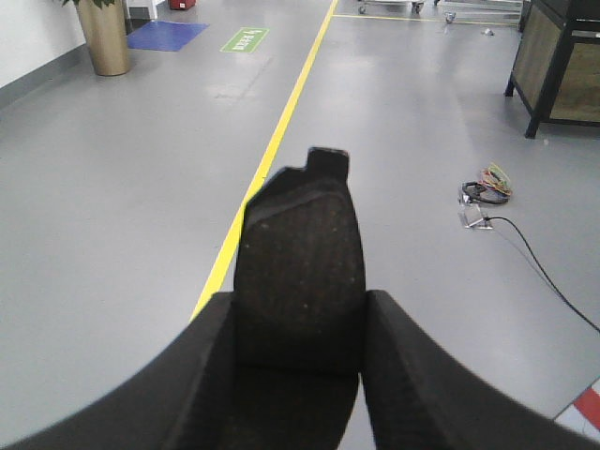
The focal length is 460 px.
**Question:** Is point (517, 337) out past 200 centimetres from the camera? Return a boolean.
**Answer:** false

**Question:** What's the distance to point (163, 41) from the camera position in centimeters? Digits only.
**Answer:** 370

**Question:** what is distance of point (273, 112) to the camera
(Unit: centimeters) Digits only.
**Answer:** 270

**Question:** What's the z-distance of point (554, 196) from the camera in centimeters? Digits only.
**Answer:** 207

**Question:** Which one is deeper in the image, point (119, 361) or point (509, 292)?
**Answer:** point (509, 292)

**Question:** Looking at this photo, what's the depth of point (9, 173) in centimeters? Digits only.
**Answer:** 212

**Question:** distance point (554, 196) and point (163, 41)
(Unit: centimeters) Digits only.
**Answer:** 304

